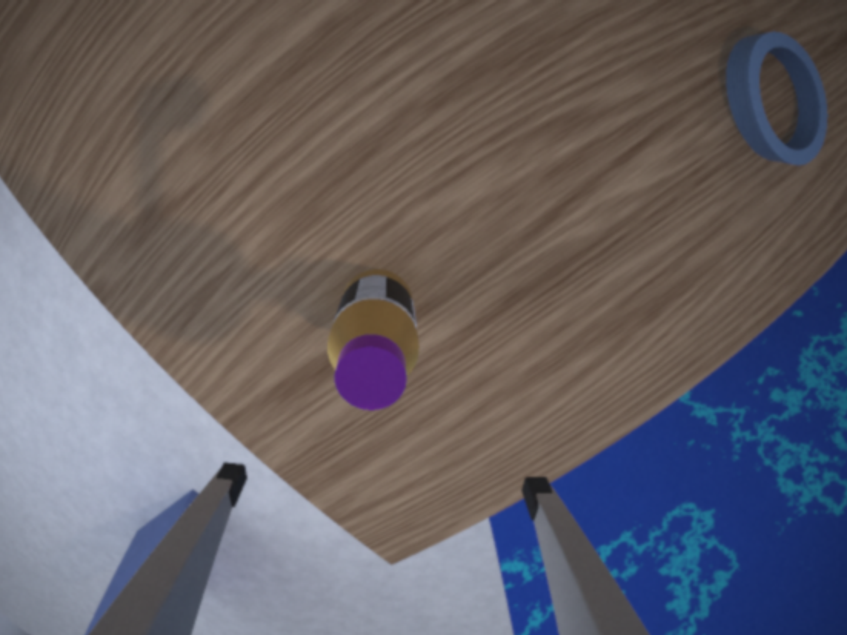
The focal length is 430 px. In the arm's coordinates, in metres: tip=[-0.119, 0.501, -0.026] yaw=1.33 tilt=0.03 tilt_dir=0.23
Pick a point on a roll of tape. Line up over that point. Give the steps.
Roll of tape: pixel (750, 105)
Where the gripper would land: (386, 400)
Error right in the picture ≈ 0.228 m
Error up in the picture ≈ 0.177 m
Picture right, in the arm's axes = (cos(yaw), sin(yaw)) = (cos(1.33), sin(1.33)) = (0.238, 0.971)
Picture up, in the arm's axes = (-sin(yaw), cos(yaw)) = (-0.971, 0.238)
Move = error right × picture right + error up × picture up = 0.228 × (0.238, 0.971) + 0.177 × (-0.971, 0.238) = (-0.118, 0.264) m
Goal = tip + move = (-0.119, 0.501) + (-0.118, 0.264) = (-0.237, 0.765) m
Distance to move = √((-0.118)² + 0.264²) = 0.289 m
Already lined up (within 0.02 m)? 0.289 ≥ 0.02, so no
